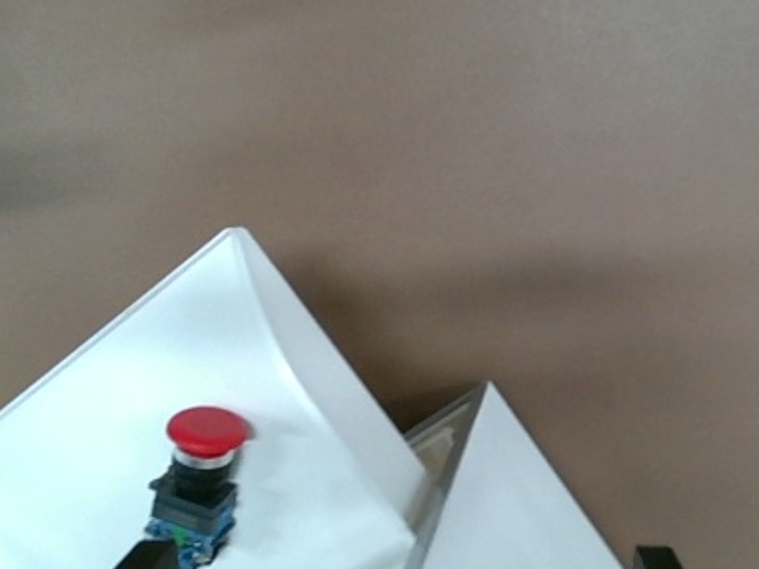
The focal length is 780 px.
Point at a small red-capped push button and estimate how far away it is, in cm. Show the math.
Pixel: (208, 432)
Endpoints: (168, 432), (252, 432)
Size in the image = 252 − 168 = 84 px
Real size ≈ 4.0 cm
Distance = focal length × real size / size in the image = 780 × 4.0 / 84 = 37.1 cm
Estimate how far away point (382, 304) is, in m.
0.529
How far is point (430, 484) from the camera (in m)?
0.391
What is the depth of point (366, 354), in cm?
53.9
